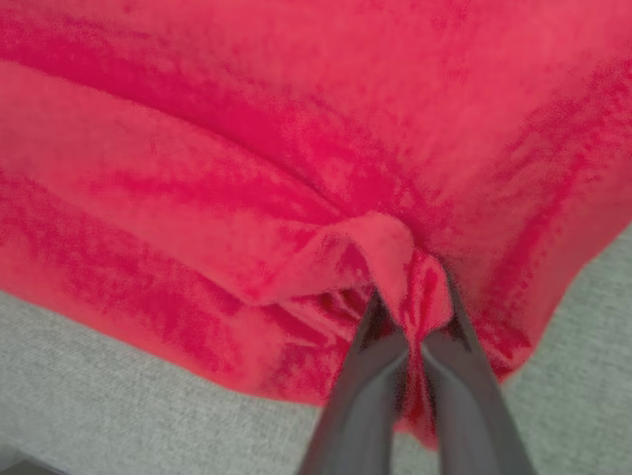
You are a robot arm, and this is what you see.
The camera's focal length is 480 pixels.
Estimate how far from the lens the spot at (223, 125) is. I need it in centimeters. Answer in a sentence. The spot at (223, 125) sits 12.2 centimeters from the camera.
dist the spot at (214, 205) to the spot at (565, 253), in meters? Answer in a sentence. The direct distance between the spot at (214, 205) and the spot at (565, 253) works out to 0.082 meters.
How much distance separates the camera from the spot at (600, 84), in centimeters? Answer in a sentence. The depth of the spot at (600, 84) is 9.5 centimeters.
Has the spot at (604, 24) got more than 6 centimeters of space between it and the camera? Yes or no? Yes
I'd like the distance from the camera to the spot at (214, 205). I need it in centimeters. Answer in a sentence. In this image, the depth of the spot at (214, 205) is roughly 12.0 centimeters.
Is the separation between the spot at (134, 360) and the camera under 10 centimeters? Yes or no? No
